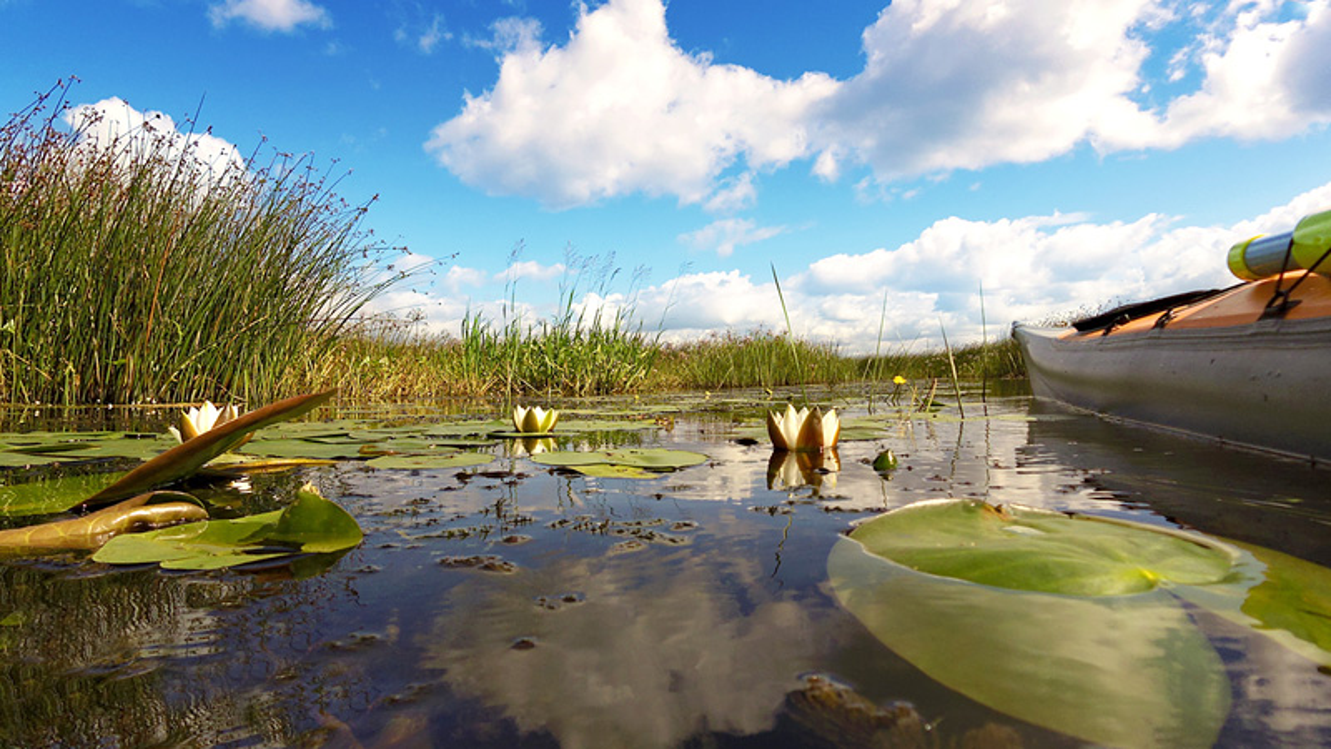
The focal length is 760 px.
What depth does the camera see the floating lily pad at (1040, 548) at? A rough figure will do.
34 centimetres
